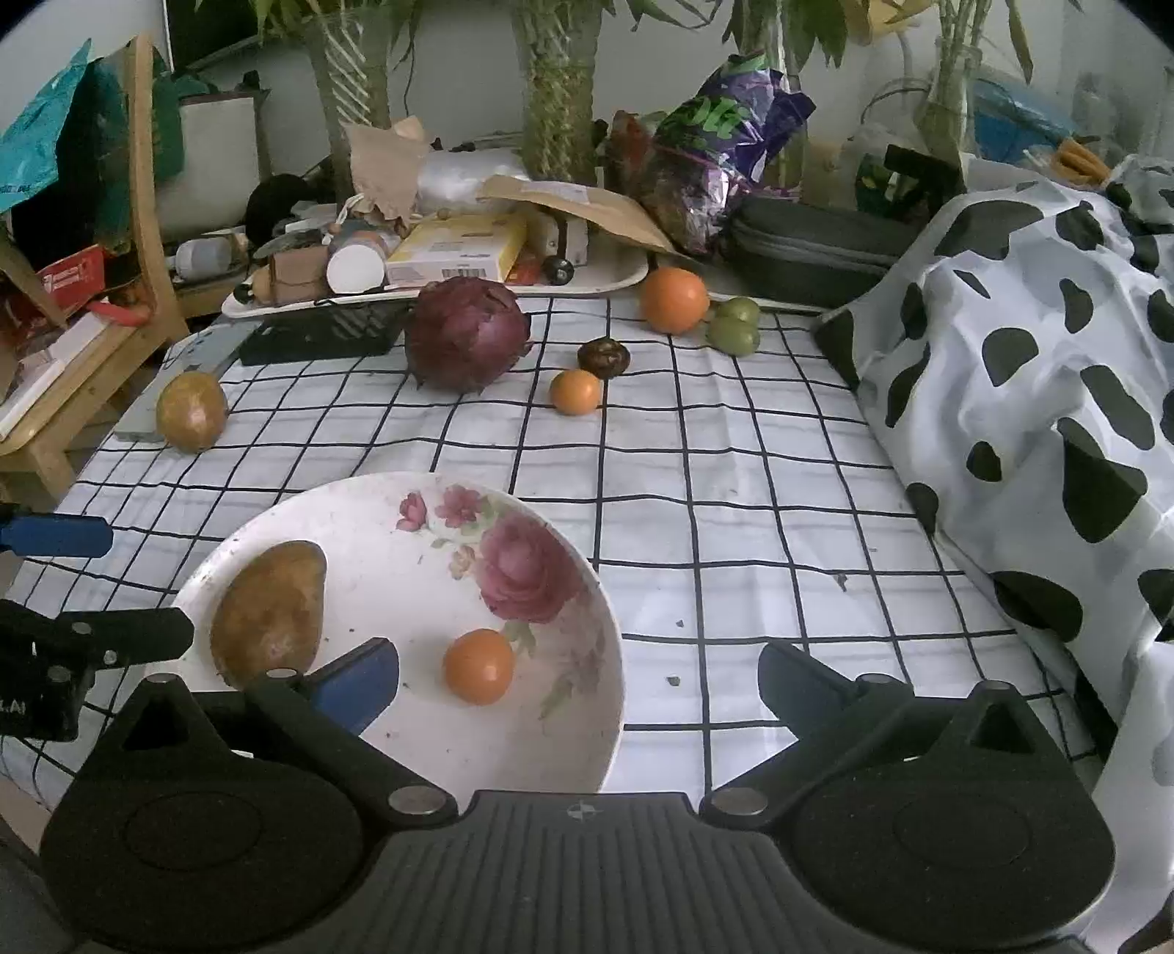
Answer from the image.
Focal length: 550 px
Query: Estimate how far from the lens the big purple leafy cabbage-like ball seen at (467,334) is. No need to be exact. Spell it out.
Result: three hundred six millimetres
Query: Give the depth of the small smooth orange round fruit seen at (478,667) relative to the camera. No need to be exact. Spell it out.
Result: one hundred ninety-two millimetres
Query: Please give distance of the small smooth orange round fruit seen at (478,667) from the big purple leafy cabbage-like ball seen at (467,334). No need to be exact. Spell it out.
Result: one hundred ninety-nine millimetres
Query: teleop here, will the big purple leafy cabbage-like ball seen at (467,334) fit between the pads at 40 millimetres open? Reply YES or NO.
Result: NO
